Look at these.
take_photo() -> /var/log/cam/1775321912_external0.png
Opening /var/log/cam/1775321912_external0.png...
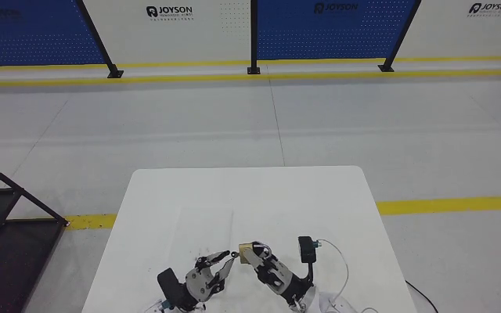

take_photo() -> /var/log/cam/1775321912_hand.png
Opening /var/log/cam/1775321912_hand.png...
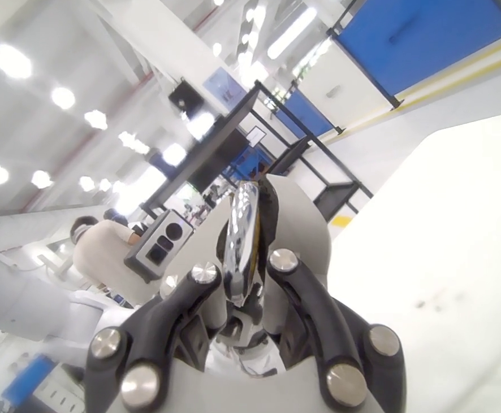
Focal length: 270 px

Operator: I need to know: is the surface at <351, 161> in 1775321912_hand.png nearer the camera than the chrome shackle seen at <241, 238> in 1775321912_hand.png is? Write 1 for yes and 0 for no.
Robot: 0
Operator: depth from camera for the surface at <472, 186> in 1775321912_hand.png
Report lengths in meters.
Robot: The surface at <472, 186> in 1775321912_hand.png sits about 0.4 metres away.
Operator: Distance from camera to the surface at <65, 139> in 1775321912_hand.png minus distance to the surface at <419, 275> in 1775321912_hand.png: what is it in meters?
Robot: About 4.5 metres.
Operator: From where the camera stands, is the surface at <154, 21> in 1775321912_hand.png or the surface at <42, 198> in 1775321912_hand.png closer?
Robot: The surface at <154, 21> in 1775321912_hand.png, by the look of it.
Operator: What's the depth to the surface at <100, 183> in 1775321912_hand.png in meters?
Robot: About 6.0 metres.
